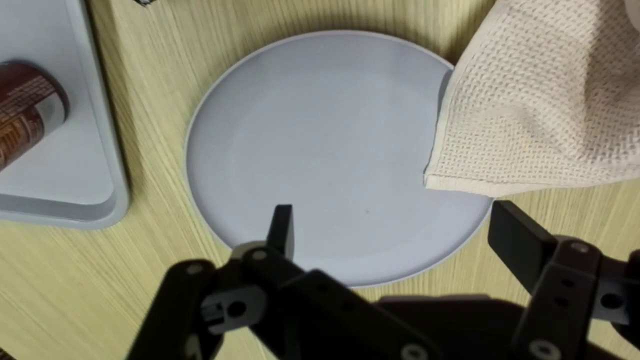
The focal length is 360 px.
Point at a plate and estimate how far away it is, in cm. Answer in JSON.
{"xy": [324, 140], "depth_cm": 30.1}
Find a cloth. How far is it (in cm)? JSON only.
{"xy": [540, 109], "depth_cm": 23.1}
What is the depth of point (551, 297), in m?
0.08
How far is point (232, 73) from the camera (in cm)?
25.9
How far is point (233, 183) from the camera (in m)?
0.33
